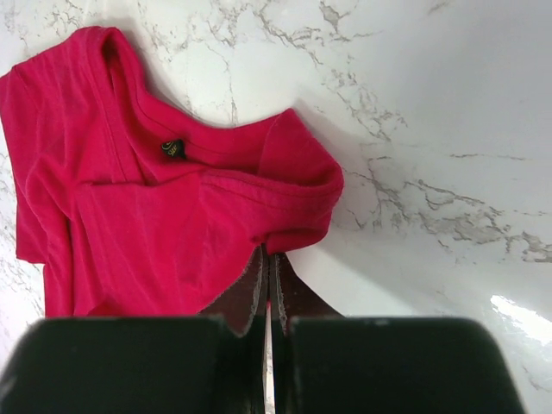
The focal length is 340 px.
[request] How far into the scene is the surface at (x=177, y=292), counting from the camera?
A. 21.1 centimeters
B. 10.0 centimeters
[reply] A. 21.1 centimeters
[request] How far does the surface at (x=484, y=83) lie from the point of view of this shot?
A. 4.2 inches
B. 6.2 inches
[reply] A. 4.2 inches
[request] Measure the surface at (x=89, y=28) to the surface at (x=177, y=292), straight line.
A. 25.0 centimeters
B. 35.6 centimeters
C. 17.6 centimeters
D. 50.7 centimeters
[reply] C. 17.6 centimeters
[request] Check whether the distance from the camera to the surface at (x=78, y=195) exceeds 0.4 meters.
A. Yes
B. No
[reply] B. No
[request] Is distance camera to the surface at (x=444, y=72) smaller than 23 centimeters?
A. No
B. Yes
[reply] B. Yes
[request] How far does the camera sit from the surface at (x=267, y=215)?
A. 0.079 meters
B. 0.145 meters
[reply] B. 0.145 meters
